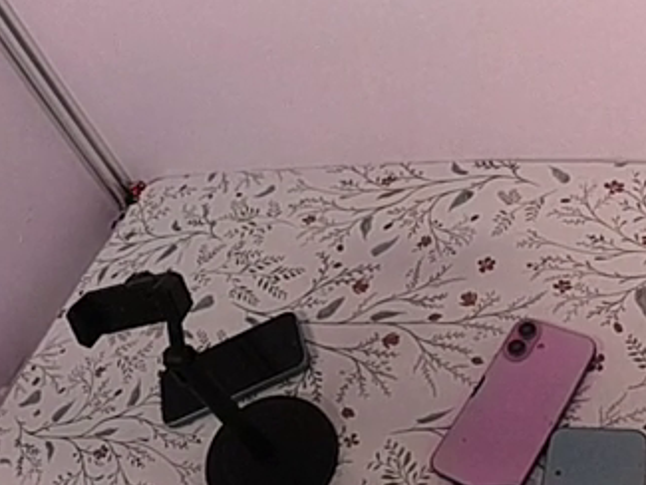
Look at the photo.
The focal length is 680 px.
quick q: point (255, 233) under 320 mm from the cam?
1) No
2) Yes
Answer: 1)
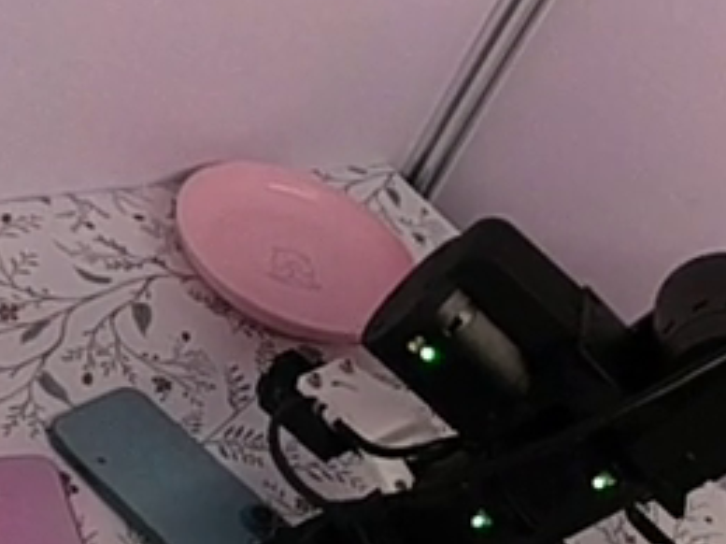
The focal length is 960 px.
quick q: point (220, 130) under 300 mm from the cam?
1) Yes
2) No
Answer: 2)
